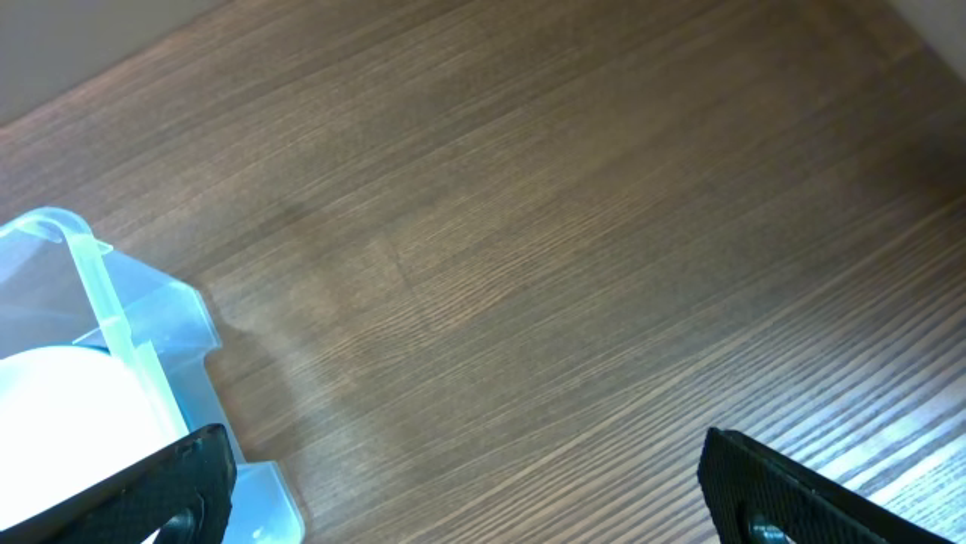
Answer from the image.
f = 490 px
(1) Q: lateral offset of the container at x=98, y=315 from the end effector's fingertips. I need it in mm. No need to be exact.
Solution: 215 millimetres to the left
(2) How far does the hand need to go straight ahead to be even with the container (mm)? No need to be exact.
Solution: 164 millimetres
